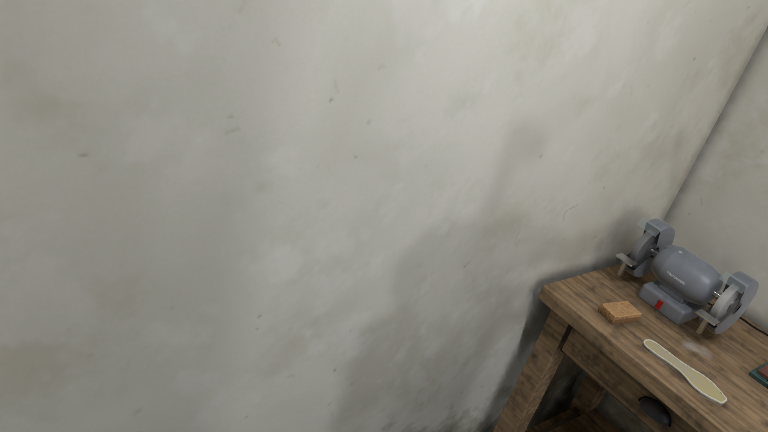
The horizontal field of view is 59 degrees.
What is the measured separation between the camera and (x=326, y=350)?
157.4cm

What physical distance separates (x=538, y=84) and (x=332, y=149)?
0.54 m

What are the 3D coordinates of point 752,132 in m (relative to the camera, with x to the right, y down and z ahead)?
(1.131, -0.256, 2.083)

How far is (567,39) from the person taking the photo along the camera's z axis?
148.1 cm

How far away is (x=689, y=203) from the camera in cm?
226.1

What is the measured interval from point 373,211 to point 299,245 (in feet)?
0.58

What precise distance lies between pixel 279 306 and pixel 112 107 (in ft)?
1.90

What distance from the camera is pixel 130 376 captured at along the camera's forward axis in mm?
1251

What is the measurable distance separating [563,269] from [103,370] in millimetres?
1375

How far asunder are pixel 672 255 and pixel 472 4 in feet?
3.70

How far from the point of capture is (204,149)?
1080 millimetres

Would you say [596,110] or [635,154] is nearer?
[596,110]

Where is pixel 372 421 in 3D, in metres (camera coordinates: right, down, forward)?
(-0.032, 0.571, 1.887)

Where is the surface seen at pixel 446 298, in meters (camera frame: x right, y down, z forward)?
(0.163, 0.215, 1.767)

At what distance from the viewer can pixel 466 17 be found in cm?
126.5

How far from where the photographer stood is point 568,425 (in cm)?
245.2

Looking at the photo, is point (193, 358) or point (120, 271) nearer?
point (120, 271)

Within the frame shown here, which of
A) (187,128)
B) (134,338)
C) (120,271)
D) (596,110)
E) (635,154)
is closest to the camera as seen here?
(187,128)

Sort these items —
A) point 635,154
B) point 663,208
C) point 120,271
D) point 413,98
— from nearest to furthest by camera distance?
1. point 120,271
2. point 413,98
3. point 635,154
4. point 663,208

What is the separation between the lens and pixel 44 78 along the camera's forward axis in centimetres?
87.7

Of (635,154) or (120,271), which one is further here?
(635,154)

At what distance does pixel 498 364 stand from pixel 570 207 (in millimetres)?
593

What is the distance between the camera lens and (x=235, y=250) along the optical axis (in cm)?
123.6
